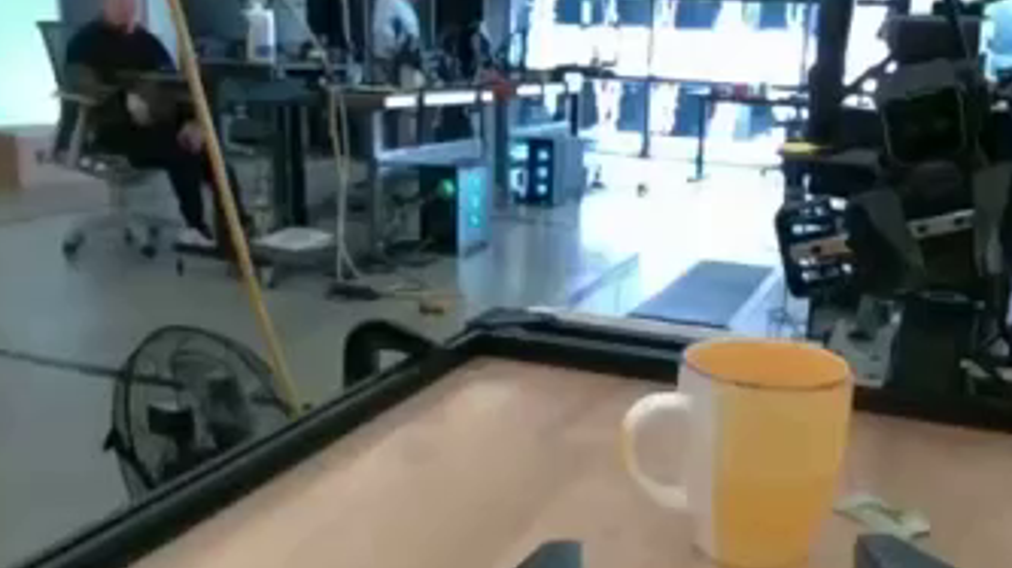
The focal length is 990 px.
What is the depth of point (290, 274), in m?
4.89
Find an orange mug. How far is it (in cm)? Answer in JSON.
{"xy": [758, 405], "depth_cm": 46.1}
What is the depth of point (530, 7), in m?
5.14
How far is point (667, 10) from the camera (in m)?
5.01
